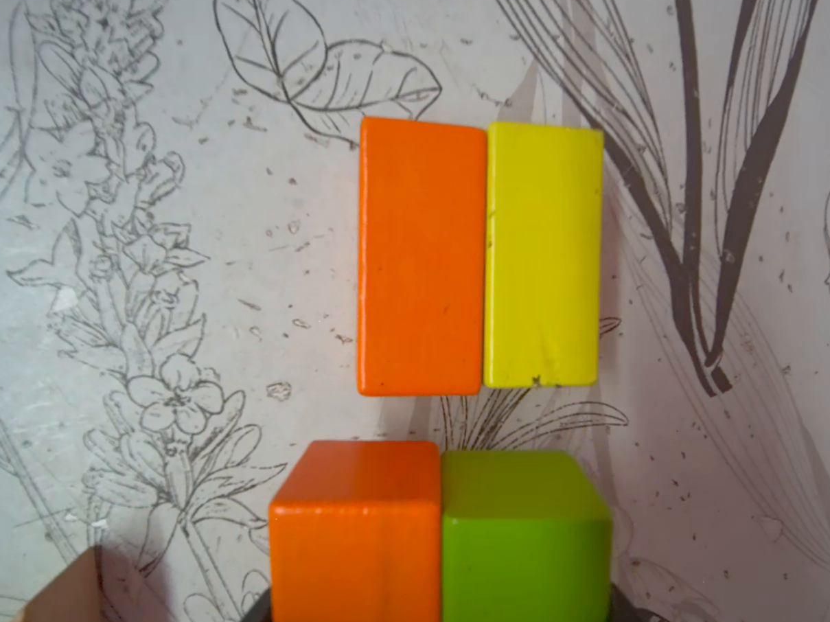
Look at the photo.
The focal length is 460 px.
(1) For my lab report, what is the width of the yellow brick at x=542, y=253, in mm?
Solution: 29 millimetres.
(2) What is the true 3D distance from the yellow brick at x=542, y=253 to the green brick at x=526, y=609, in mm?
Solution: 73 millimetres.
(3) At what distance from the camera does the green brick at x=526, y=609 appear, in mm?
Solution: 81 millimetres.
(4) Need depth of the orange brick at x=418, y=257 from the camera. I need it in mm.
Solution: 107 millimetres.
